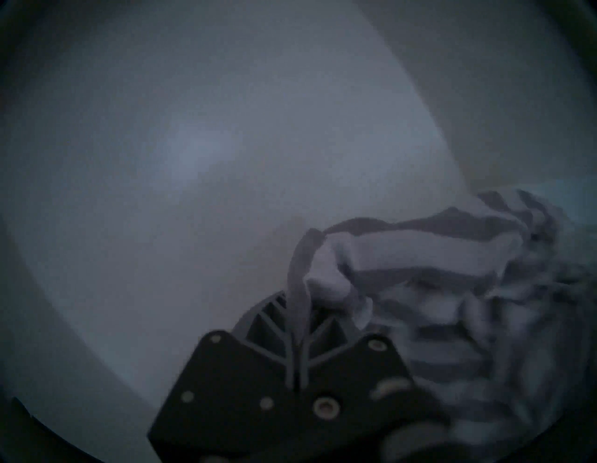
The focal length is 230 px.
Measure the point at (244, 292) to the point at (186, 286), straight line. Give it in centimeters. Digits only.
10.5
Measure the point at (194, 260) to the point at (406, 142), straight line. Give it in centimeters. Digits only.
55.4
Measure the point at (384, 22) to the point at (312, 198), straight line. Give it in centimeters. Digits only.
48.6
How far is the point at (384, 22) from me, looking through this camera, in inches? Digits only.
18.4
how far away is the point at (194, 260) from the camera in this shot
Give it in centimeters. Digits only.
39.6
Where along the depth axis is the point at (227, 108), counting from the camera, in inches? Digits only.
15.9
